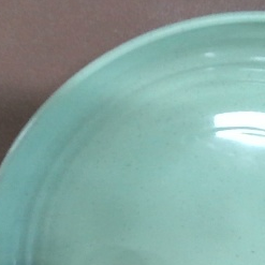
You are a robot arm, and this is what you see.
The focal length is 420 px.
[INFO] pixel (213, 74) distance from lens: 15.7 cm
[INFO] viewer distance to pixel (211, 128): 16.1 cm
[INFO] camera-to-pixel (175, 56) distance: 15.0 cm
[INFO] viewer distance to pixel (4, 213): 14.9 cm
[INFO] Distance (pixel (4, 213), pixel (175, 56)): 8.3 cm
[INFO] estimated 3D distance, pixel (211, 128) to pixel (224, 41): 3.3 cm
